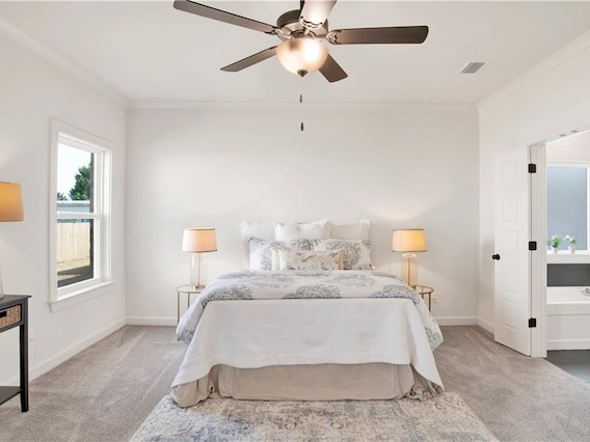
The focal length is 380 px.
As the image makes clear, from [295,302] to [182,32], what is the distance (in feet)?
7.18

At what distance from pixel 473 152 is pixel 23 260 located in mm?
4761

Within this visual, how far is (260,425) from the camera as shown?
7.55ft

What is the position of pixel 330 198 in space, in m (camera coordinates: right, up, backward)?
(0.45, 0.28, -4.68)

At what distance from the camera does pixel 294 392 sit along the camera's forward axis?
263 cm

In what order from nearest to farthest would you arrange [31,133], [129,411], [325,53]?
[325,53]
[129,411]
[31,133]

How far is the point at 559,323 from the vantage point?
366 cm

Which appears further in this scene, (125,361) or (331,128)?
(331,128)

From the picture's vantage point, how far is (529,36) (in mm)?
2849

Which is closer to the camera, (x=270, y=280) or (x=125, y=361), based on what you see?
(x=270, y=280)

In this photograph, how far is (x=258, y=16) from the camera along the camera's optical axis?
2625 mm

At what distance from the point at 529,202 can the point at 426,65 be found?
1.62 m

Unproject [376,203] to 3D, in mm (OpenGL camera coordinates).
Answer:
(1012, 213, -4664)

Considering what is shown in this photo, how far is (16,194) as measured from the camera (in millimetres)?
2459

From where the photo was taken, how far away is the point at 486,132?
445 centimetres

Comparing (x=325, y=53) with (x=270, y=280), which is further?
(x=270, y=280)

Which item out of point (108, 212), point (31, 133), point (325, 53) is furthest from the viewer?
point (108, 212)

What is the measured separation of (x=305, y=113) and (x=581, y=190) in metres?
3.80

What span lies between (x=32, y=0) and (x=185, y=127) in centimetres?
223

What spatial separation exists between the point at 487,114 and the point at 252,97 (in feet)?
9.08

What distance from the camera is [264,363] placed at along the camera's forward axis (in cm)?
259

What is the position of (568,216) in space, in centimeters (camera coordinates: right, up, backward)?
(364, 6, -493)

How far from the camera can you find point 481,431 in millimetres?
2205
